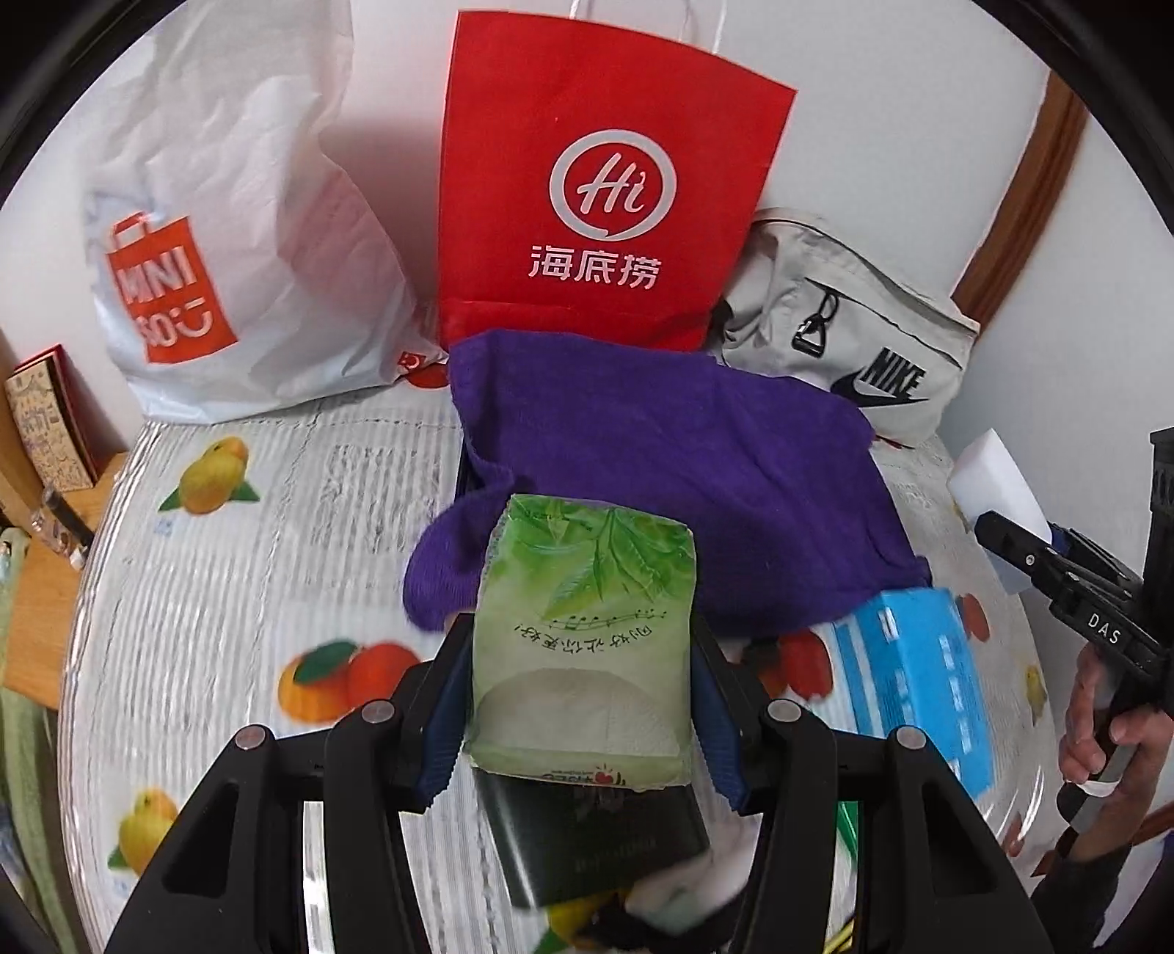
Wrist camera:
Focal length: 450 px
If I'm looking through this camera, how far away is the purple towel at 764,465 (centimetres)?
Roughly 33 centimetres.
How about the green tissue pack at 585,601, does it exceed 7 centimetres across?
No.
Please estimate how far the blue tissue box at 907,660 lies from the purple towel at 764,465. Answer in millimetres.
Roughly 183 millimetres.
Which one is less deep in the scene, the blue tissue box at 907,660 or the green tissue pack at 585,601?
The green tissue pack.
